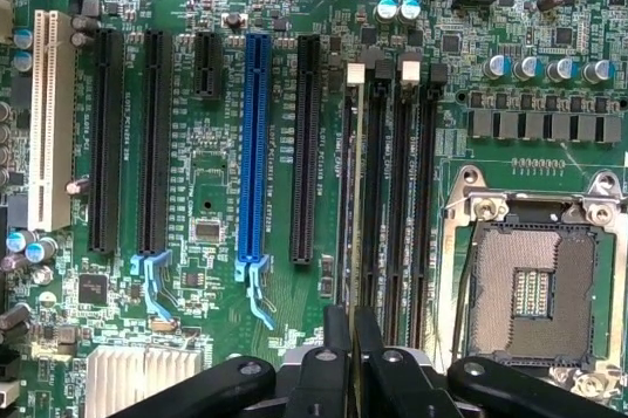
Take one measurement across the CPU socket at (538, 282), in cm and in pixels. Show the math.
Actual size ~ 7.8 cm
Endpoints: (438, 278), (626, 287)
Apparent size = sqrt((626 - 438)**2 + (287 - 278)**2) = 188 px
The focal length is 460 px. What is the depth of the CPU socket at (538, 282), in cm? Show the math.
Distance from the camera = focal length * actual size / apparent size = 460 * 7.8 / 188 = 19.1 cm
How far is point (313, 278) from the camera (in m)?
0.19
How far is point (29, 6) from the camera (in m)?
0.19
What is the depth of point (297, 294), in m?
0.19
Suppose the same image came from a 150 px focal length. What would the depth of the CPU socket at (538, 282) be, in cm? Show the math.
Distance from the camera = focal length * actual size / apparent size = 150 * 7.8 / 188 = 6.2 cm
